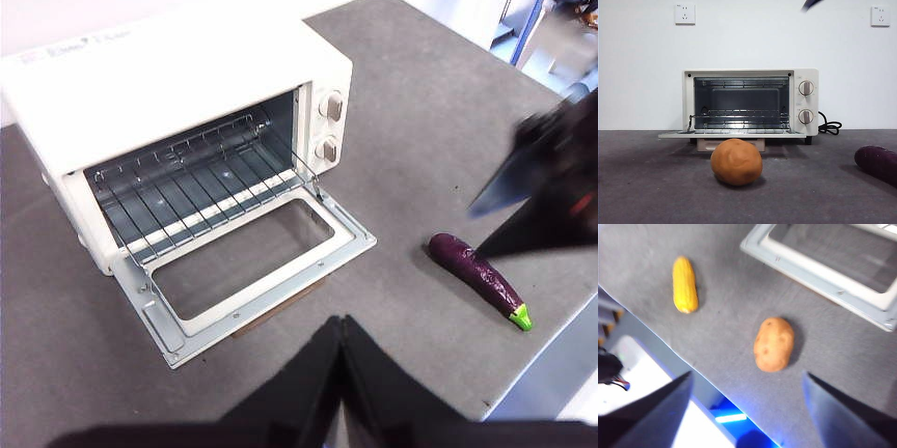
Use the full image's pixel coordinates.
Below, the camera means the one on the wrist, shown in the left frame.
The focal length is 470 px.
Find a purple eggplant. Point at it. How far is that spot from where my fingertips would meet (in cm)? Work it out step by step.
Where the fingertips would meet: at (343, 348), depth ≈ 12.3 cm
Purple eggplant: at (480, 280), depth ≈ 62.9 cm
Forward = object depth − fingertip depth = 62.9 − 12.3 = 50.6 cm
Right of the fingertips ≈ 18.6 cm
Down from the fingertips ≈ 3.0 cm
Distance = √(forward² + right² + down²) = √(50.6² + 18.6² + 3.0²) = 54.0 cm
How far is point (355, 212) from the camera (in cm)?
70.7
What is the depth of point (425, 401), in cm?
8.4
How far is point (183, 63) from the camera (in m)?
0.546
